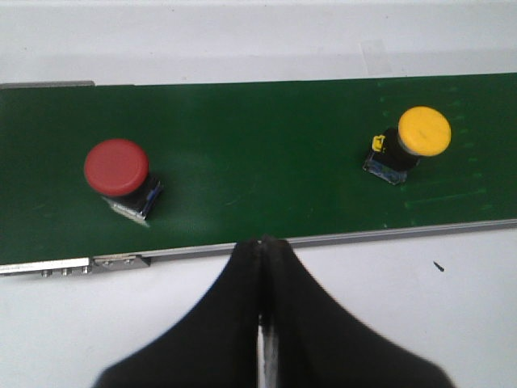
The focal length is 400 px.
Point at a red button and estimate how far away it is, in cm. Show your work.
Location: (117, 162)
Edge pixels: (116, 139), (116, 196)
Apparent span = 196 - 139 = 57 px
True span: about 3.8 cm
Distance from the camera = focal length * true span / apparent span = 400 * 3.8 / 57 = 26.7 cm
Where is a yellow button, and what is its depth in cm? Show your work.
Location: (424, 129)
Edge pixels: (398, 130), (450, 130)
Apparent span = 450 - 398 = 52 px
True span: about 3.7 cm
Distance from the camera = focal length * true span / apparent span = 400 * 3.7 / 52 = 28.5 cm
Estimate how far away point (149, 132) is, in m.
0.340
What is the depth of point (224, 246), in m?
0.319
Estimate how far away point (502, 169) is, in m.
0.371
